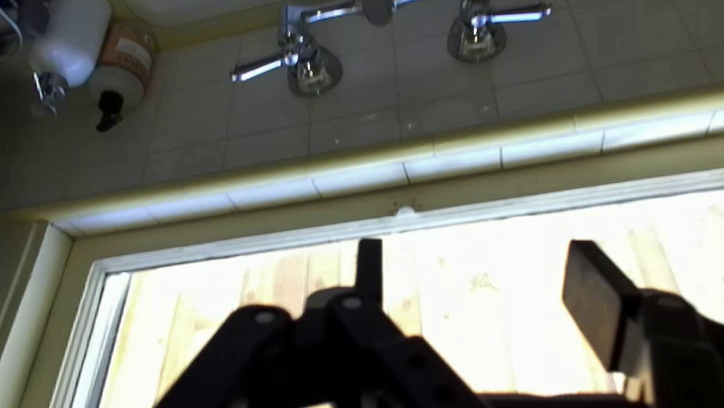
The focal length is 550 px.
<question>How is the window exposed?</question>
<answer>Overexposed and very bright</answer>
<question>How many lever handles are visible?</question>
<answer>Two</answer>
<question>Calculate the distance from the faucet @ (373, 7) to the spot at pixel (602, 47). I need it in cm. Answer in JSON.</question>
<answer>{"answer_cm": 26.1}</answer>
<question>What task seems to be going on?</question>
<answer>An empty gripper is being moved around a kitchen or bathroom sink area, with no clear task yet.</answer>
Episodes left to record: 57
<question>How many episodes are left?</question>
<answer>57 episodes</answer>
